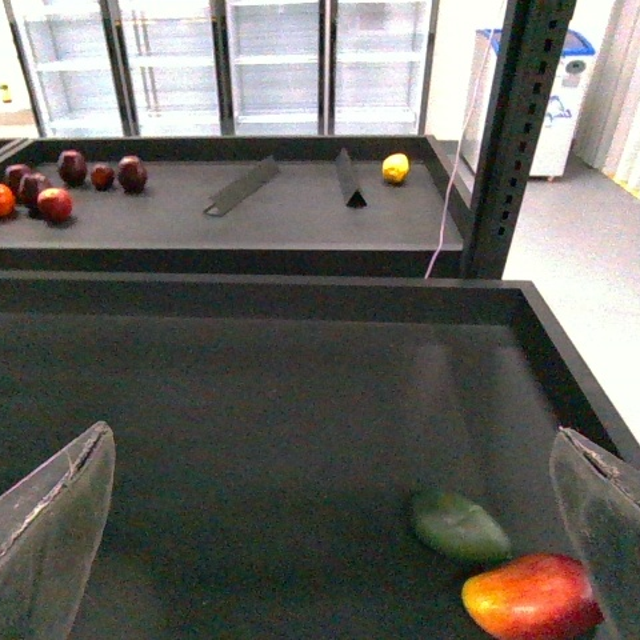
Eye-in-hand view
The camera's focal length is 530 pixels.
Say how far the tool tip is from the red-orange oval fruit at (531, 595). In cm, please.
Looks like 43 centimetres.
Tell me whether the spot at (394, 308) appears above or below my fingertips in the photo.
The spot at (394, 308) appears above the fingertips in the photo.
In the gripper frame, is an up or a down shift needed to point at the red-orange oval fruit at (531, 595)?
Move the gripper down.
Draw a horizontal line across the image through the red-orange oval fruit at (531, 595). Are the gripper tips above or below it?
In the image, the gripper tips are above the red-orange oval fruit at (531, 595).
